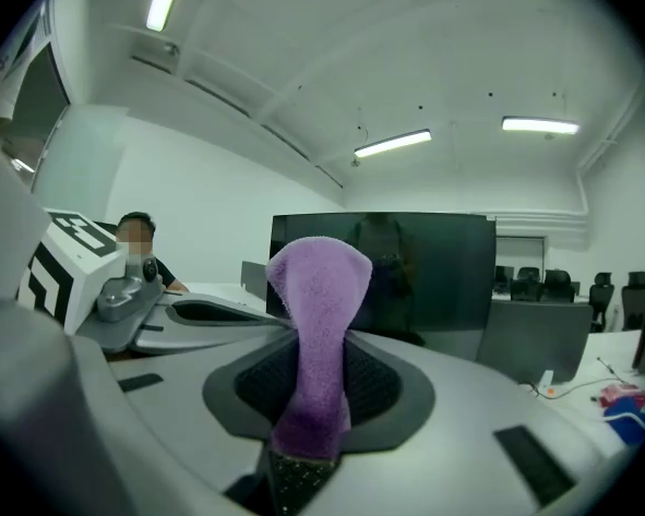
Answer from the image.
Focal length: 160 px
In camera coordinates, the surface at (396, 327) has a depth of 36.3 cm.
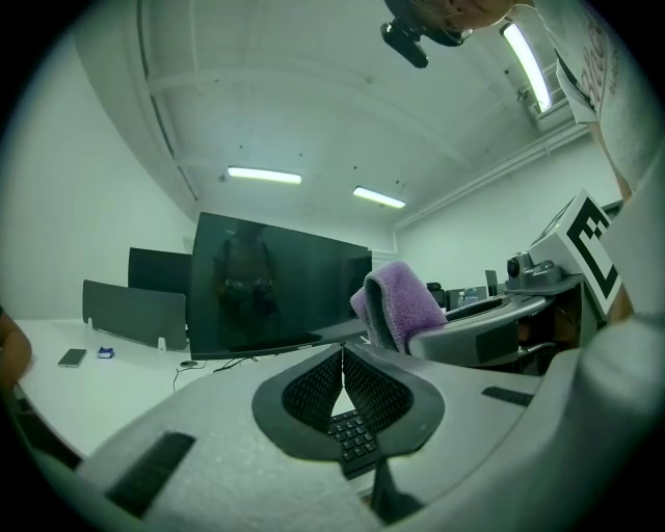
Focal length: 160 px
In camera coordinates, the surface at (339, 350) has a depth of 9.9 cm.
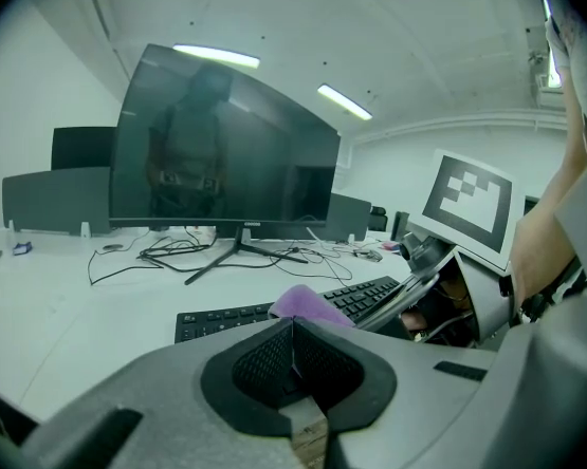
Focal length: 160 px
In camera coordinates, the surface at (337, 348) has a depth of 6.3 cm.
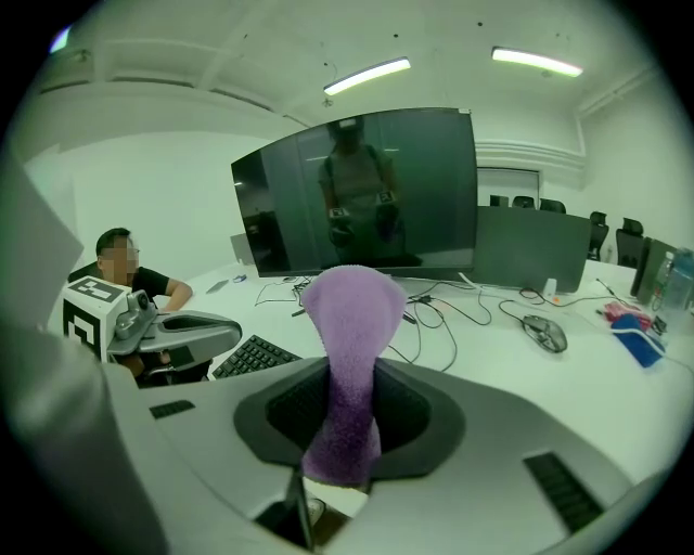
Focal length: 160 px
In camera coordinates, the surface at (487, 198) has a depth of 201.3 cm.
